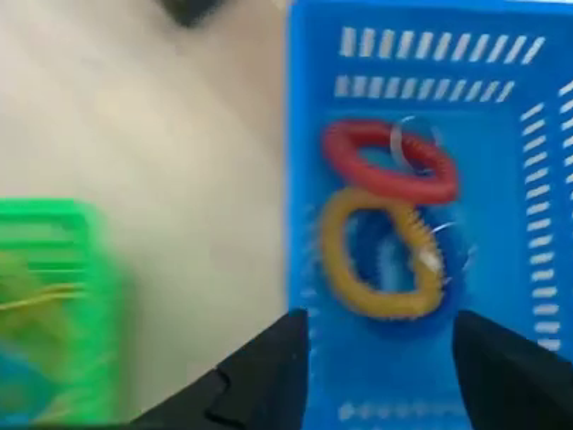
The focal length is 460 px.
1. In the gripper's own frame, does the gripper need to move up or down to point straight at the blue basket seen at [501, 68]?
Up
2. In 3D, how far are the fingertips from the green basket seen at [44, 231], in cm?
11.5 cm
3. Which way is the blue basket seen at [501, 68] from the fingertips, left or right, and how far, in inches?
Right 2.1 in
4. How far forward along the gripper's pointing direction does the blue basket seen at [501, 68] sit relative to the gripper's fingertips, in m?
0.105 m
